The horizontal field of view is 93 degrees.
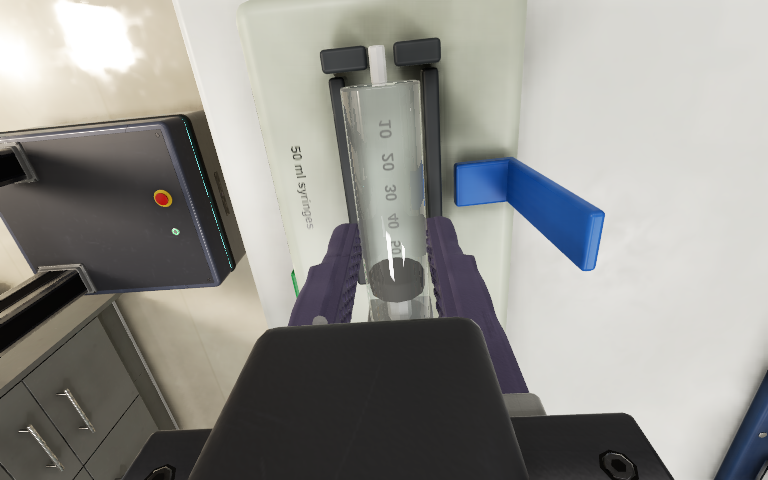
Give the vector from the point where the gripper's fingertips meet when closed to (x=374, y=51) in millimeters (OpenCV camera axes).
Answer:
(-8, -67, -36)

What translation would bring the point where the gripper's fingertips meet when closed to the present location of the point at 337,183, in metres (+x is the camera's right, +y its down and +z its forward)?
(-0.032, -0.032, 0.050)

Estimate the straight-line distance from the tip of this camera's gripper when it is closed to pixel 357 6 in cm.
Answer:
11.5

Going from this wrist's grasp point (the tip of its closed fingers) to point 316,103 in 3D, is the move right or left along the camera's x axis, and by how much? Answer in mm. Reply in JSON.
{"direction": "left", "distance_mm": 41}

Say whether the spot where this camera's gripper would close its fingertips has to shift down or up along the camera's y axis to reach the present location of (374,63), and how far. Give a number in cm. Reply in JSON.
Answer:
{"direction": "up", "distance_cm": 6.3}

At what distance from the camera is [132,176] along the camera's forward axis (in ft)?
3.096

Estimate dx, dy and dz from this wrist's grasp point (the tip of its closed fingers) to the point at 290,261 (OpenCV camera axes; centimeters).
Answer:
(-8.8, 2.1, 15.6)

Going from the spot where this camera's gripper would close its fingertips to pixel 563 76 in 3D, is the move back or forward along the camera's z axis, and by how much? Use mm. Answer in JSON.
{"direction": "forward", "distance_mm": 84}

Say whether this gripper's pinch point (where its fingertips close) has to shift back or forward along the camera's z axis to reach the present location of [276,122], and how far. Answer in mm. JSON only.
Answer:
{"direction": "forward", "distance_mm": 35}

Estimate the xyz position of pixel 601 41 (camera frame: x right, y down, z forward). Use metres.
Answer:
(0.145, -0.132, 0.243)

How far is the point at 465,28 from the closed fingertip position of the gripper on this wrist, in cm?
11.1

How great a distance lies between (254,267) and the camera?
0.329 metres

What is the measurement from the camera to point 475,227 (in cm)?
22.8

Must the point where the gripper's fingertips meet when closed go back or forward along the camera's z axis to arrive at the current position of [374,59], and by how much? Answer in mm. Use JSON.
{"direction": "back", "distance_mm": 35}

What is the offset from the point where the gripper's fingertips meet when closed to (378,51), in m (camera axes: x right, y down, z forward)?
(-0.006, -0.067, -0.036)

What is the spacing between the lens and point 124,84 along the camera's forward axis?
1090 mm

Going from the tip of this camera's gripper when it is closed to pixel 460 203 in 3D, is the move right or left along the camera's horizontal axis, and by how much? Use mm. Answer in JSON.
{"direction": "right", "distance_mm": 40}
